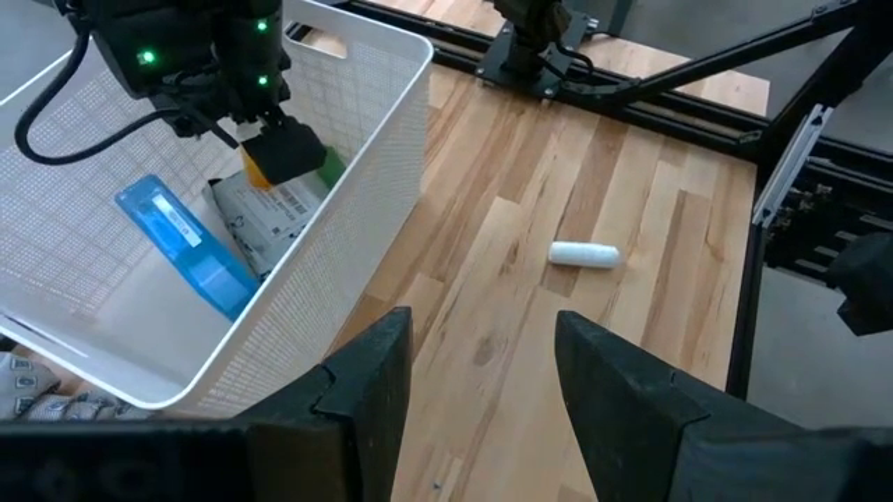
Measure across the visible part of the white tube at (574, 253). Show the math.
Physical size: about 8.5 cm
Endpoints: (548, 252), (621, 257)
Size in the image = sqrt((621 - 548)^2 + (257 - 252)^2) = 73 px
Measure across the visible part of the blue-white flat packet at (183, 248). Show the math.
Physical size: about 4.2 cm
Endpoints: (170, 262), (206, 227)
Size in the image = sqrt((206 - 170)^2 + (262 - 227)^2) = 50 px
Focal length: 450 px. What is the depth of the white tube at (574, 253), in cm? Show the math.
Distance = focal length * physical size / size in the image = 450 * 8.5 / 73 = 52.4 cm
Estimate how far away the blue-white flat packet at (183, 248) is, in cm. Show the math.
Distance = focal length * physical size / size in the image = 450 * 4.2 / 50 = 37.8 cm
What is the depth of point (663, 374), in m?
0.07
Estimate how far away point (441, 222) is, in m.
0.58
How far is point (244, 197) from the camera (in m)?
0.53
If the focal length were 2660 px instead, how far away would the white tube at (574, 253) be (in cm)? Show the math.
Distance = focal length * physical size / size in the image = 2660 * 8.5 / 73 = 309.7 cm
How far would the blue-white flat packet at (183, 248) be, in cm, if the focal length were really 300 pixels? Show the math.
Distance = focal length * physical size / size in the image = 300 * 4.2 / 50 = 25.2 cm
